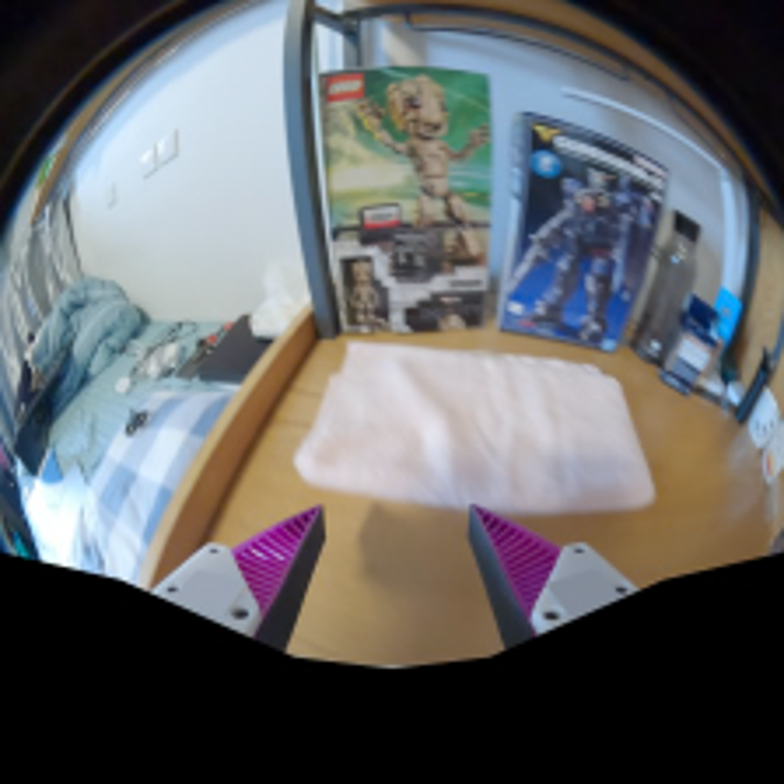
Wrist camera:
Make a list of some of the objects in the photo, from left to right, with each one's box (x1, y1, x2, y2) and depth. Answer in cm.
white plastic bag: [248, 262, 312, 340], 57.3 cm
white folded towel: [294, 343, 654, 514], 29.1 cm
blue robot model box: [497, 112, 668, 350], 24.3 cm

